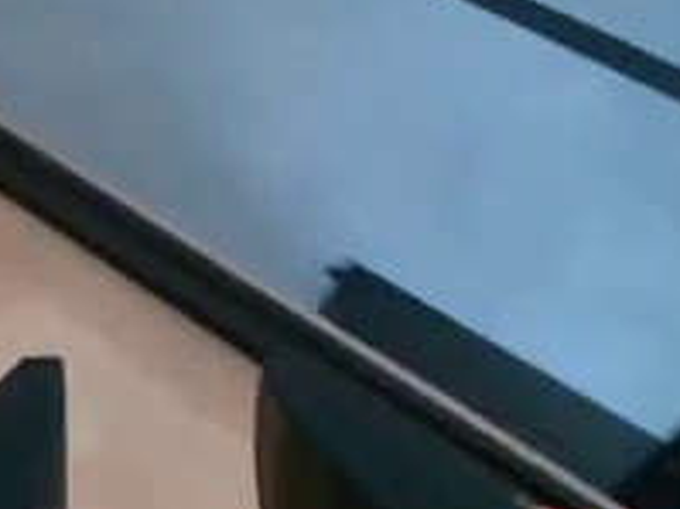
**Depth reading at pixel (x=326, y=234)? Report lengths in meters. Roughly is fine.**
1.5 m.

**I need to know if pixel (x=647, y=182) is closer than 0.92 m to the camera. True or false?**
False.

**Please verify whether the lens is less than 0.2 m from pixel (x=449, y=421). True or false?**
False.

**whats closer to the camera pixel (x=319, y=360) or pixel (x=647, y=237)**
Pixel (x=319, y=360).

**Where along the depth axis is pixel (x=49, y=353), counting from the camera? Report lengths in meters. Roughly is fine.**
0.4 m.

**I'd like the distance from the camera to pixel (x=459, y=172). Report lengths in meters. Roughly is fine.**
1.6 m.

